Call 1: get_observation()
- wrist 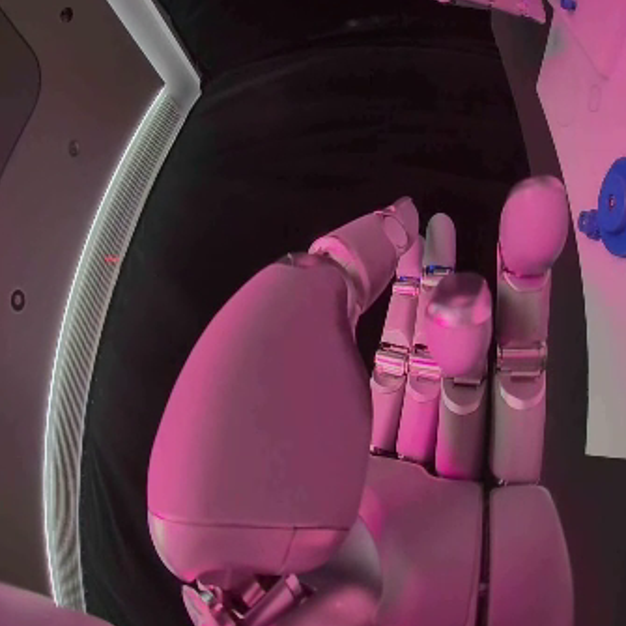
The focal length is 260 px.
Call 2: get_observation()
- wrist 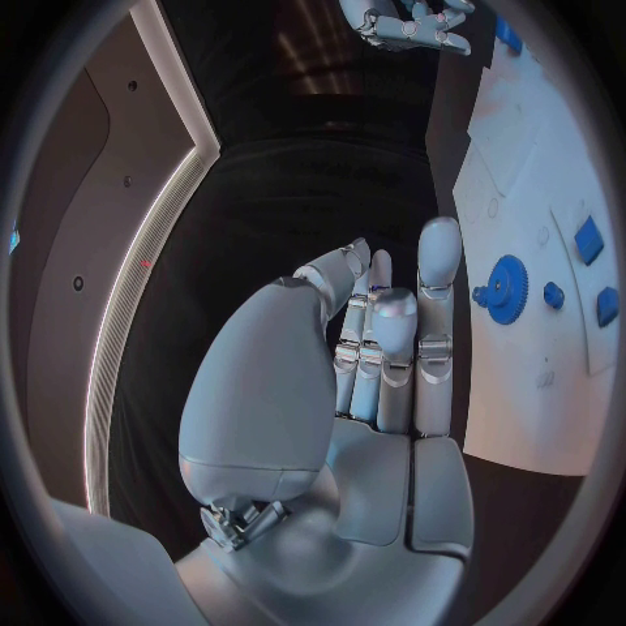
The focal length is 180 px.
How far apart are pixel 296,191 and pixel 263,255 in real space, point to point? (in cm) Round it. 32 centimeters
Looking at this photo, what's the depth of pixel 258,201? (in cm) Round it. 82 centimeters
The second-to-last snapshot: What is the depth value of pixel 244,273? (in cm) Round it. 73 centimeters
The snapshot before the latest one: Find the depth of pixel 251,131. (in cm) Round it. 90 centimeters
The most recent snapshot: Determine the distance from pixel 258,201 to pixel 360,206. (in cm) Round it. 51 centimeters
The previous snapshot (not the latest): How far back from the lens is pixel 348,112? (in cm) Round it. 75 centimeters
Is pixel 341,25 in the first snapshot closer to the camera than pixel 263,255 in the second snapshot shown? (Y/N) N
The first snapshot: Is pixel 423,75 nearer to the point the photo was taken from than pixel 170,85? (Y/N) Y
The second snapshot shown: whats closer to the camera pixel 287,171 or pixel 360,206 Pixel 360,206
